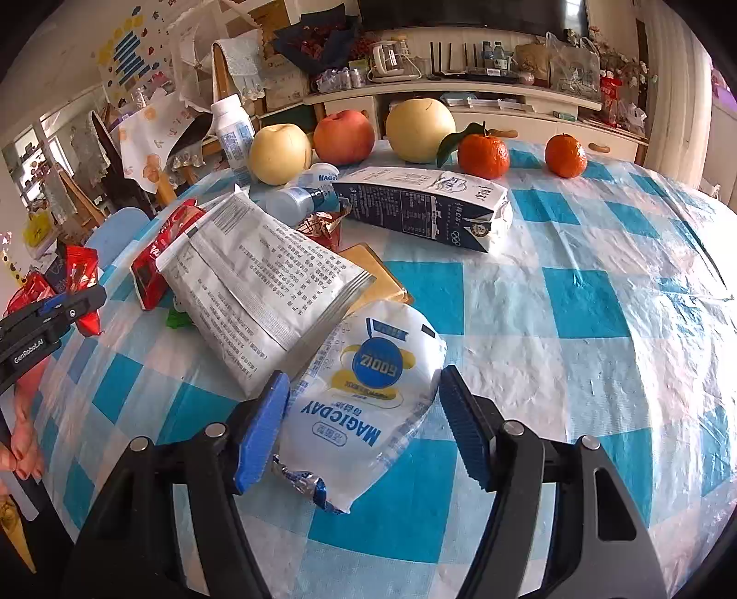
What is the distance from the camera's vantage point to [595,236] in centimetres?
17.1

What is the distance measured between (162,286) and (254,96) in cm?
133.0

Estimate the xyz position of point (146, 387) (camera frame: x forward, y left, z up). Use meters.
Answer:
(0.153, 0.158, -0.063)

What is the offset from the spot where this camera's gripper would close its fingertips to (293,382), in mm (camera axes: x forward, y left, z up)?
(13, 39, -7)

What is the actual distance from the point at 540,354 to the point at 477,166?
19.8 cm

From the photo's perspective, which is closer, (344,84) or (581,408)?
(581,408)

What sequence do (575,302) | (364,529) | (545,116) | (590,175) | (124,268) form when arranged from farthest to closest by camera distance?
(545,116)
(124,268)
(590,175)
(575,302)
(364,529)

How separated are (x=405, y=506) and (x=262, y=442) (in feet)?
0.211

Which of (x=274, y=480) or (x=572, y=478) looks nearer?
(x=572, y=478)

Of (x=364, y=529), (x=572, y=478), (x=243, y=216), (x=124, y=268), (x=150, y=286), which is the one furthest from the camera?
(x=124, y=268)

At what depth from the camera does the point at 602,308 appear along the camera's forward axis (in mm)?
130

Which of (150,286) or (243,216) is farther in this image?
(150,286)

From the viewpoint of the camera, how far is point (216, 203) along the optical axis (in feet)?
0.939

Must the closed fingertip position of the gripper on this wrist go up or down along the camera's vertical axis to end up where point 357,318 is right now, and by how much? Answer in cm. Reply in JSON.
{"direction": "up", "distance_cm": 2.9}

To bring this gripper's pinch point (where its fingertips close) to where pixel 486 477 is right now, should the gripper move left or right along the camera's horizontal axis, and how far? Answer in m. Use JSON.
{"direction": "right", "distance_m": 0.032}

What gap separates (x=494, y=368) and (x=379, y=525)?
9.1 cm

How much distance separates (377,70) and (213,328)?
1.338 meters

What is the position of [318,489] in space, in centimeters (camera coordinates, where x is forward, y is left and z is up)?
(8.2, 1.6, -6.6)

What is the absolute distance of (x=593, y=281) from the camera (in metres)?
0.144

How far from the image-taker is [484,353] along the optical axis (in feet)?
0.435

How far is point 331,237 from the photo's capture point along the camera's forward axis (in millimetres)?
182

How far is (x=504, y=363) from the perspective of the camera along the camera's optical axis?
126 mm

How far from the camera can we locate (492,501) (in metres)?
0.085

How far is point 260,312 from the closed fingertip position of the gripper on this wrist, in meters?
0.067

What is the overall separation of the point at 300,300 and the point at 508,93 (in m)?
1.351

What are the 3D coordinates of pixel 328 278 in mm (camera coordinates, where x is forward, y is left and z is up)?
(154, 20, 12)

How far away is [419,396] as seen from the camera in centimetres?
10.9
